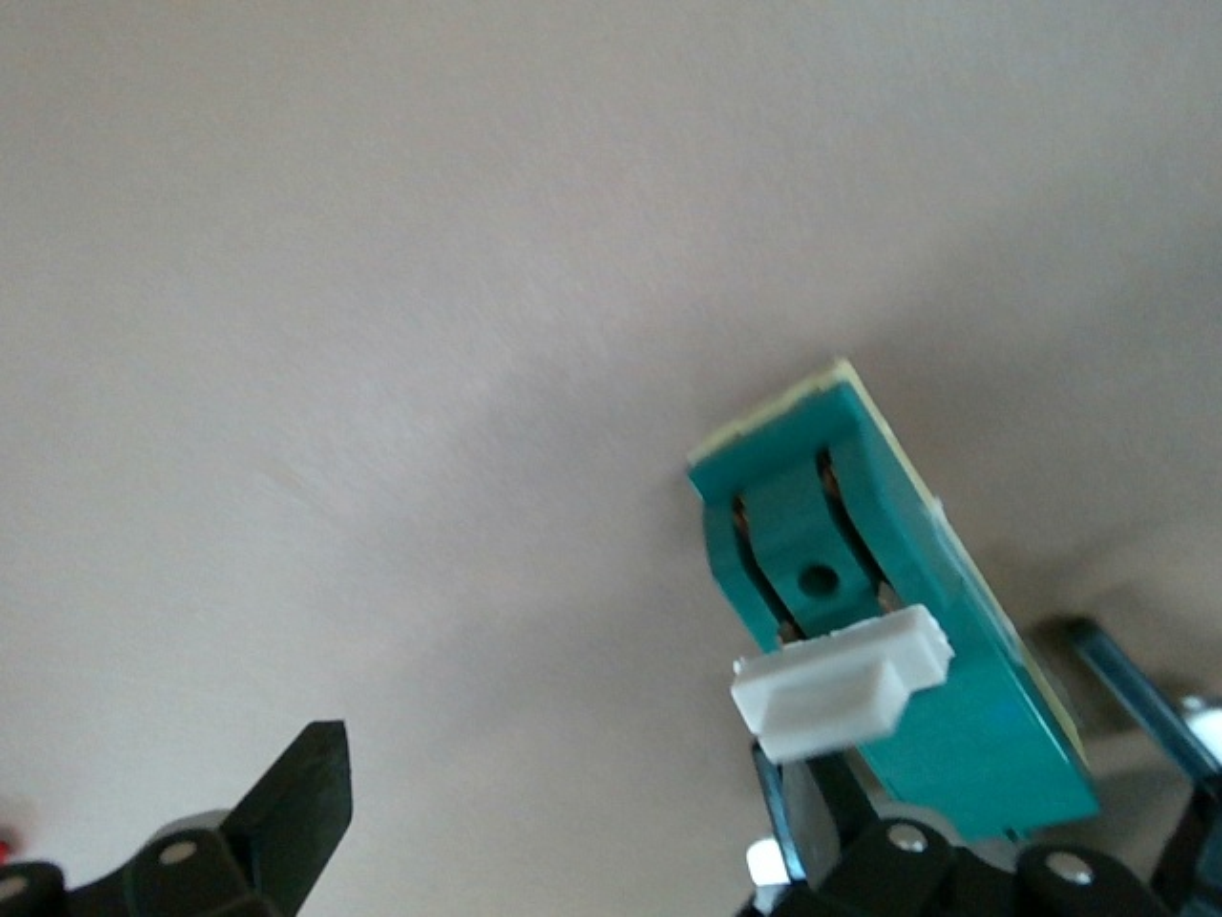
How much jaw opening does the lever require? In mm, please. 22 millimeters.
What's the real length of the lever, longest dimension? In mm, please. 42 millimeters.
